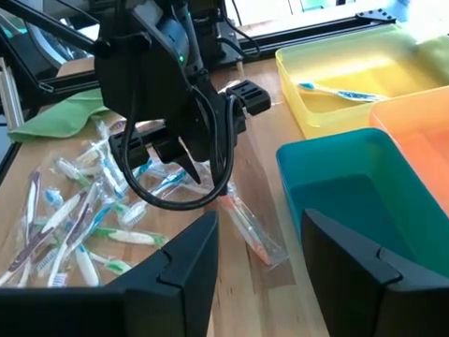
**Question:** how much left or right till im lined up with the teal bin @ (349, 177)
Answer in millimeters. No need to be exact. Use signs: + is right.
**Answer:** 130

**Question:** Along the gripper's pointing direction, how far is the fingertip plane from the teal bin? Answer in millimeters. No need to be exact.
**Answer:** 255

